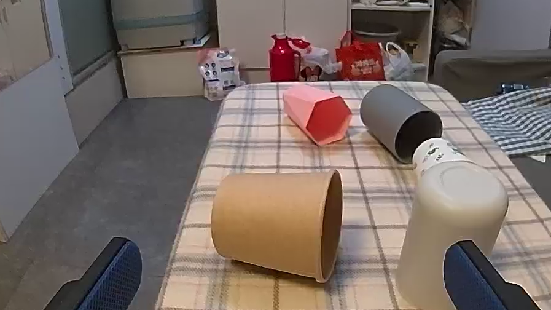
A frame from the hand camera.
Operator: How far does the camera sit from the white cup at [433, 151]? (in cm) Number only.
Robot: 36.5
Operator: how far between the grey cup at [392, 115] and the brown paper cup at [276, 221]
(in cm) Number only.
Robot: 23.4
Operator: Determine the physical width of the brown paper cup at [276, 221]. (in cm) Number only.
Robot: 7.4
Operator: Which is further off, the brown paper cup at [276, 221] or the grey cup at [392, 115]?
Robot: grey cup
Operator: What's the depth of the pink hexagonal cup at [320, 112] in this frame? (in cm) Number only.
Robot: 47.6
